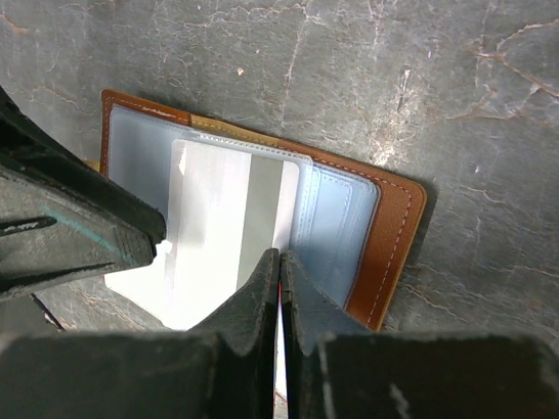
Prompt: If I'm looking through this camera, how far away is the point at (387, 263)?
Options: 804 millimeters | 131 millimeters | 240 millimeters | 439 millimeters
Response: 131 millimeters

Prompt: If I'm looking through this camera, how far away is the point at (514, 416)?
Options: 30 millimeters | 43 millimeters | 64 millimeters
Response: 30 millimeters

Prompt: If I'm looking through this camera, how far away is the point at (455, 301)?
Options: 212 millimeters | 125 millimeters | 74 millimeters | 44 millimeters
Response: 125 millimeters

Prompt: If I'm looking through this camera, how far away is the point at (92, 251)?
Options: 148 millimeters | 67 millimeters | 325 millimeters
Response: 148 millimeters

Prompt: If I'm looking through this camera, how far away is the point at (506, 128)?
Options: 217 millimeters | 430 millimeters | 109 millimeters
Response: 109 millimeters

Prompt: If I'm looking through this camera, how far away is the point at (339, 351)?
Options: 128 millimeters | 33 millimeters | 65 millimeters
Response: 33 millimeters

